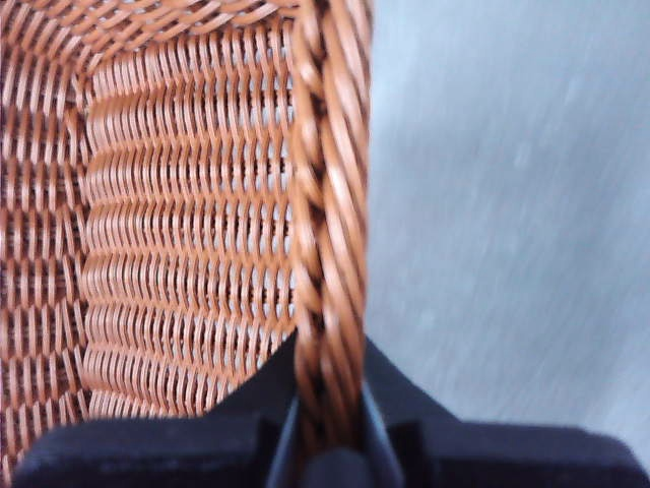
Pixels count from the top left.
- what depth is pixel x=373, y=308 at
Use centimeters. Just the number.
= 40.5
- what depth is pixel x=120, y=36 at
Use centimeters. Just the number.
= 20.6
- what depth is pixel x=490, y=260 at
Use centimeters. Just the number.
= 40.0
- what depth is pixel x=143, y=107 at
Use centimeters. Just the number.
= 21.3
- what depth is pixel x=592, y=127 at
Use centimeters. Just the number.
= 42.4
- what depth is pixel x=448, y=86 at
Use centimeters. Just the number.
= 46.6
